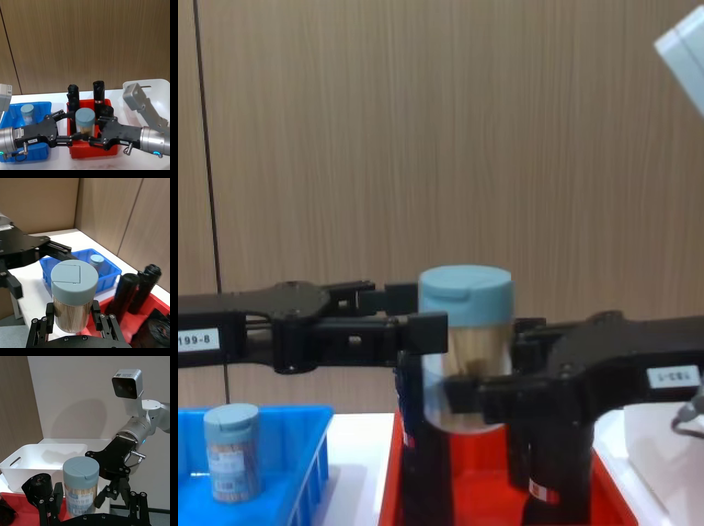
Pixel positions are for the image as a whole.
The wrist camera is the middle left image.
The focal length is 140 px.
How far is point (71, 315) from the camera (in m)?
0.137
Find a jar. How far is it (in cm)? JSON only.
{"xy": [73, 298], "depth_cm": 12.1}
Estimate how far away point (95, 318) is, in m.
0.142
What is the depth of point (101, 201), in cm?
69.6
